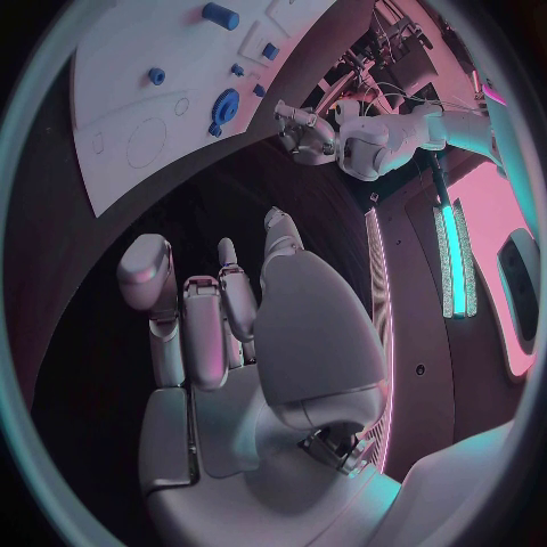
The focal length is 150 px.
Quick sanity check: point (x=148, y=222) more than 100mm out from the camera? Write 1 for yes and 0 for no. 1
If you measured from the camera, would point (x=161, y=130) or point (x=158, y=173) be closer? point (x=161, y=130)
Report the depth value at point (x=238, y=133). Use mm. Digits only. 357
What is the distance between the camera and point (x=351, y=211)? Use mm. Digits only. 1998
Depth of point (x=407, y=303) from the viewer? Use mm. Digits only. 1119
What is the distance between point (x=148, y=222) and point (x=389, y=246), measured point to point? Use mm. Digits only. 2366
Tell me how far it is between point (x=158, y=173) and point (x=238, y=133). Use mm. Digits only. 253
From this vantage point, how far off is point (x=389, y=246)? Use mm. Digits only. 1696
